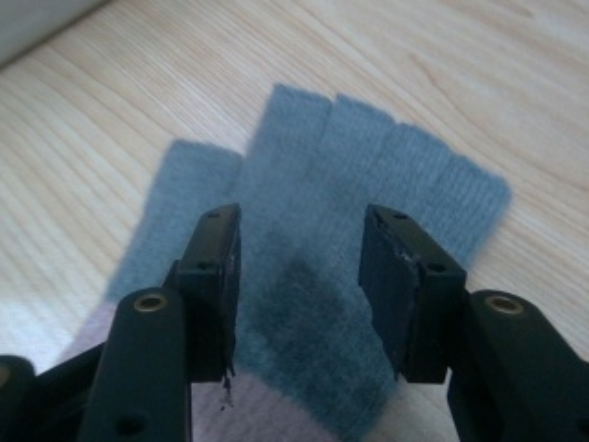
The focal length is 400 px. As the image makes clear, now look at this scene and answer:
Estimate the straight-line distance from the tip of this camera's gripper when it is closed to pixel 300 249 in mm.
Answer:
3

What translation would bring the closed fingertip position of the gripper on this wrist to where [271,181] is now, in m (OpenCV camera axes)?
(-0.007, -0.019, 0.017)

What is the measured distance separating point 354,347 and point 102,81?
0.149 m

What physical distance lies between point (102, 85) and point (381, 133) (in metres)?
0.118

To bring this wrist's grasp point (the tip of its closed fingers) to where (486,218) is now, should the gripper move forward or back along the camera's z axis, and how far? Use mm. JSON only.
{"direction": "forward", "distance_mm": 29}

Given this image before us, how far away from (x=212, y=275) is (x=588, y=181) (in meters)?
0.150

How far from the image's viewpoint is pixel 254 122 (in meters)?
0.159

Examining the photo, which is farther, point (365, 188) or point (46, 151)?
point (46, 151)

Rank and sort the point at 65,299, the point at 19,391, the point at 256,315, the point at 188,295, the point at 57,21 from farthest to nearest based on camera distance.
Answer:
the point at 57,21 → the point at 65,299 → the point at 256,315 → the point at 188,295 → the point at 19,391

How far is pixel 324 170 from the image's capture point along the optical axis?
13.1cm

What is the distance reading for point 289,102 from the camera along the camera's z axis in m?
0.161

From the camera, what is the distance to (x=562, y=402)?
5.0 cm

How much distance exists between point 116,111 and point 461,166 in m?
0.136

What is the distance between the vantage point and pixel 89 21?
0.181 metres

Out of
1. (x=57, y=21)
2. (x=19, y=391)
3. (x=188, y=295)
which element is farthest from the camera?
(x=57, y=21)

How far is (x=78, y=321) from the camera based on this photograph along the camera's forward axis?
0.124m

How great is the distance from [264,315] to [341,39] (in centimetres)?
13.4

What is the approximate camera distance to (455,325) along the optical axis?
73 mm

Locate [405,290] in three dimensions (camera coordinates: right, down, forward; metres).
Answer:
(0.020, 0.013, 0.076)

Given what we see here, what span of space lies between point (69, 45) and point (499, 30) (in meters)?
0.195

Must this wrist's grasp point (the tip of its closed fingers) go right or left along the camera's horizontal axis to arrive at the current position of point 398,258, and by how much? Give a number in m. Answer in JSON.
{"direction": "right", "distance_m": 0.021}

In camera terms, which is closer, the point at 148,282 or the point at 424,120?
the point at 148,282

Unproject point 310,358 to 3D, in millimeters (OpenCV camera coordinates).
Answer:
(4, 34, 98)

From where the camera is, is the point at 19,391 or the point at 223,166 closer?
the point at 19,391

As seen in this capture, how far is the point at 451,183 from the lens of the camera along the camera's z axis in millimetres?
137

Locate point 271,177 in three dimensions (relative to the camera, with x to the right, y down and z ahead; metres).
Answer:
(-0.008, -0.014, 0.131)

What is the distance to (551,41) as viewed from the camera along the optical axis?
184mm
